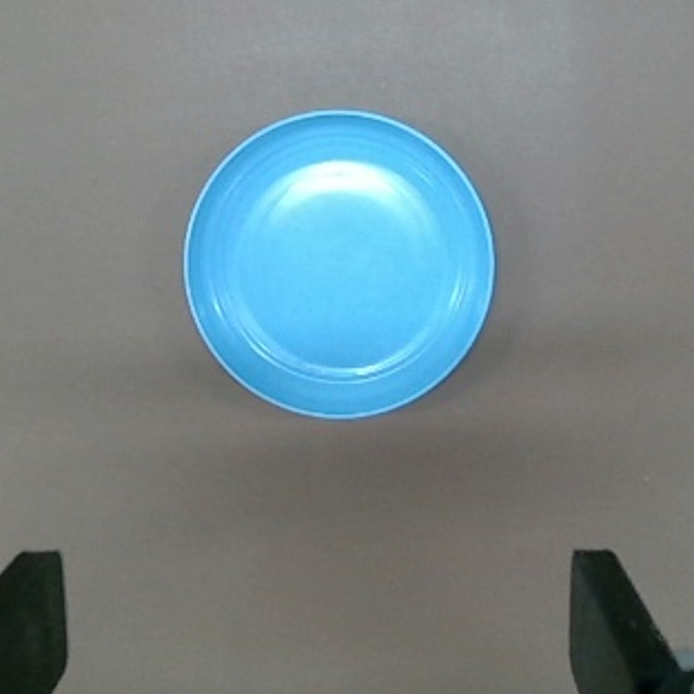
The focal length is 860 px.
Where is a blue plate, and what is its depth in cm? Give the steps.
Location: (338, 262)
Edges: (185, 264), (495, 264)
Span in pixels = 495 - 185 = 310 px
True span ≈ 19.9 cm
Distance = focal length * true span / span in pixels = 860 * 19.9 / 310 = 55.2 cm
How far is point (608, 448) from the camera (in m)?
0.580
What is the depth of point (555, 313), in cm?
57.3
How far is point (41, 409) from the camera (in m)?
0.585
